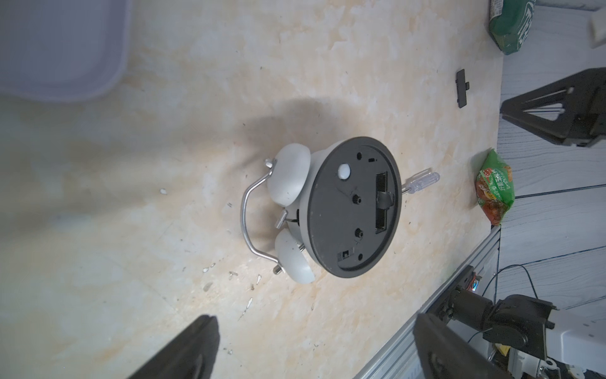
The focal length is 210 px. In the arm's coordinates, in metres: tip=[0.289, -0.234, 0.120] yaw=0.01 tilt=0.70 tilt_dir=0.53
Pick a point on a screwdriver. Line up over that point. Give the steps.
Screwdriver: pixel (422, 180)
Where the gripper would land: (236, 248)
Gap right in the picture ≈ 0.273 m
Gap up in the picture ≈ 0.042 m
Picture right, in the arm's axes = (cos(yaw), sin(yaw)) = (cos(0.01), sin(0.01)) = (1.000, 0.010)
Picture up, in the arm's axes = (-sin(yaw), cos(yaw)) = (-0.010, 1.000)
Move = gap right × picture right + gap up × picture up = 0.273 × (1.000, 0.010) + 0.042 × (-0.010, 1.000) = (0.273, 0.045) m
Target = tip + move = (0.289, -0.234) + (0.273, 0.045) = (0.562, -0.189) m
Length of the move = √(0.273² + 0.045²) = 0.277 m
Lined up already (within 0.02 m)? 0.277 ≥ 0.02, so no
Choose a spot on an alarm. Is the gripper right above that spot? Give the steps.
Alarm: pixel (354, 210)
Where the gripper would land: (236, 248)
Gap right in the picture ≈ 0.085 m
Gap up in the picture ≈ 0.028 m
Picture right, in the arm's axes = (cos(yaw), sin(yaw)) = (cos(0.01), sin(0.01)) = (1.000, 0.010)
Picture up, in the arm's axes = (-sin(yaw), cos(yaw)) = (-0.010, 1.000)
Move = gap right × picture right + gap up × picture up = 0.085 × (1.000, 0.010) + 0.028 × (-0.010, 1.000) = (0.085, 0.029) m
Target = tip + move = (0.289, -0.234) + (0.085, 0.029) = (0.374, -0.205) m
Length of the move = √(0.085² + 0.029²) = 0.090 m
Lined up (within 0.02 m)? 0.090 ≥ 0.02, so no
